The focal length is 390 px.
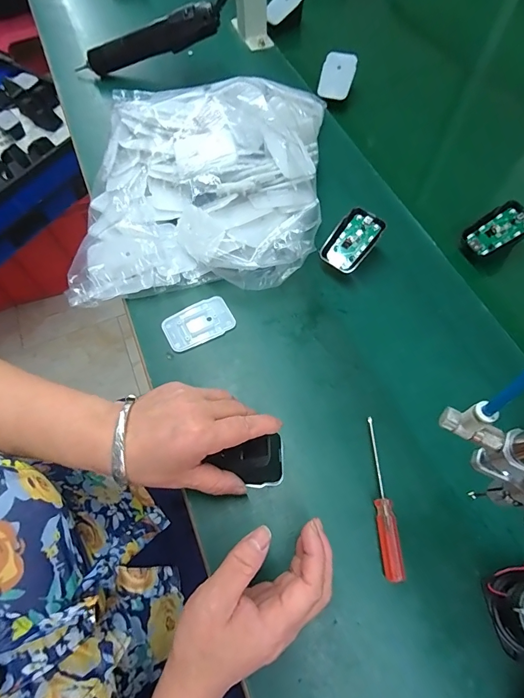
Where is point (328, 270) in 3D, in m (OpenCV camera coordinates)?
(0.075, -0.087, 0.429)

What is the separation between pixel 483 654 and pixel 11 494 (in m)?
0.343

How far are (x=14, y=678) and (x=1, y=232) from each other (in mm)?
907

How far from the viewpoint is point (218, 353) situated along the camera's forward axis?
38.7 centimetres

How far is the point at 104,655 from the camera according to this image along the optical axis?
231 mm

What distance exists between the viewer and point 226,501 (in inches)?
13.02

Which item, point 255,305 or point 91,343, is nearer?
point 255,305

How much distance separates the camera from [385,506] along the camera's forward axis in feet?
1.034

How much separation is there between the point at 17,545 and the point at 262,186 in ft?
1.311

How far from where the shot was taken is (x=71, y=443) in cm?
26.9

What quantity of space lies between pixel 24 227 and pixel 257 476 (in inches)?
34.32

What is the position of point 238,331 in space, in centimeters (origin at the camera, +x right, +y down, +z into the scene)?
(-2.4, -1.8, 39.8)

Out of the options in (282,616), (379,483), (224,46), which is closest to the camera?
(282,616)

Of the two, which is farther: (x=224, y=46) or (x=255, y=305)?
(x=224, y=46)

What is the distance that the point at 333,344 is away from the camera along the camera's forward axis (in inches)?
15.34

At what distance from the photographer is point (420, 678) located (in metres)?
0.276

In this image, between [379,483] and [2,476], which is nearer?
[2,476]

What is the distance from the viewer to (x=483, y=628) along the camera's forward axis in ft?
0.943

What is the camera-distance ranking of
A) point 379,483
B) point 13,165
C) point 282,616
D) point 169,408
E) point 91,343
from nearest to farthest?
point 282,616 < point 169,408 < point 379,483 < point 13,165 < point 91,343

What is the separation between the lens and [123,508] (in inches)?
13.94

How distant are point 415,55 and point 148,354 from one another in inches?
39.10

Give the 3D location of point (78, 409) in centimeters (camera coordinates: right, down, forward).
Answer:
(-13.5, 4.4, 28.2)

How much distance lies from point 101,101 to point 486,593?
2.343 ft
